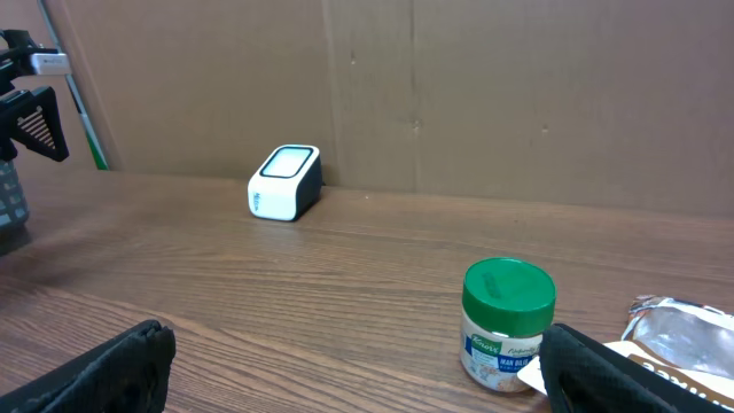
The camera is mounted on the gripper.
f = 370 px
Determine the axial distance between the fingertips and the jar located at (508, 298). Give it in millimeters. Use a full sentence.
Along the tool axis, the jar located at (508, 298) sits beyond the tool tip by 139 millimeters.
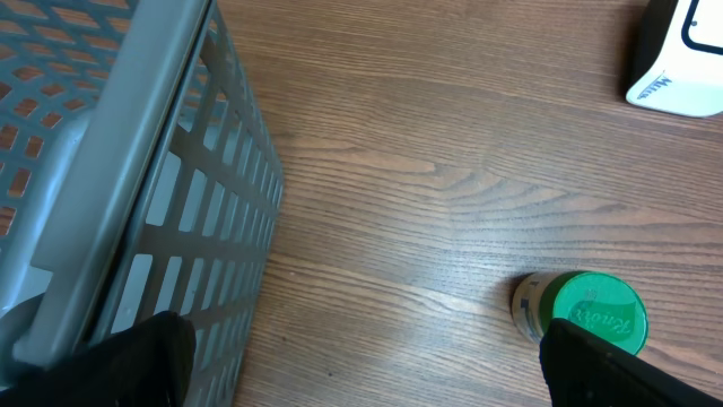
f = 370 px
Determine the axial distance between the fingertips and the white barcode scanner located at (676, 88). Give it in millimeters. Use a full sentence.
Along the tool axis, the white barcode scanner located at (676, 88) sits beyond the tool tip by 277 millimeters.
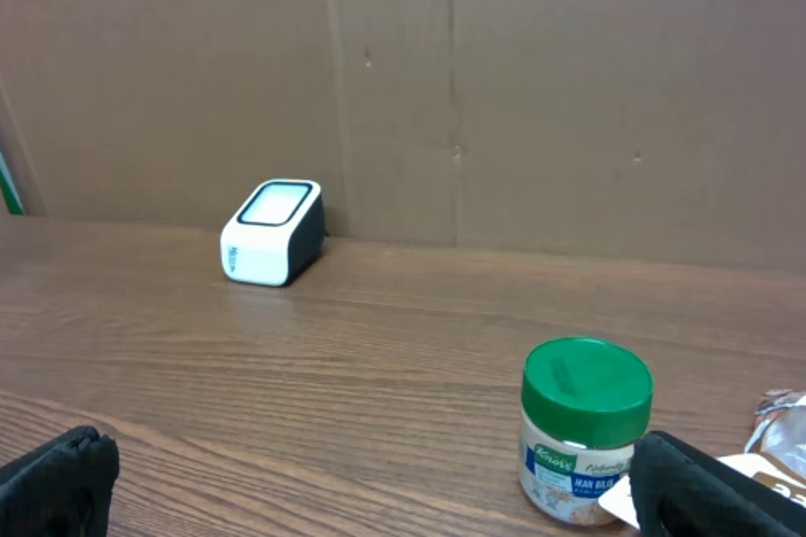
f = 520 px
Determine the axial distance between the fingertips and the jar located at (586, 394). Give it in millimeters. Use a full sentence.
Along the tool axis, the jar located at (586, 394) sits beyond the tool tip by 140 millimeters.
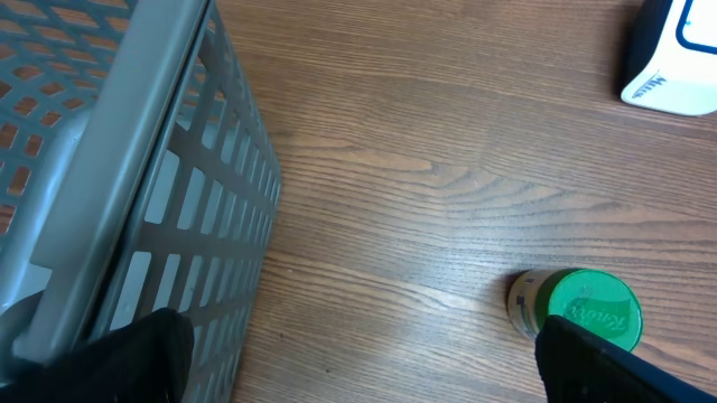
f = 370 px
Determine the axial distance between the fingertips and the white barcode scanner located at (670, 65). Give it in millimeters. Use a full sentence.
Along the tool axis, the white barcode scanner located at (670, 65) sits beyond the tool tip by 269 millimeters.
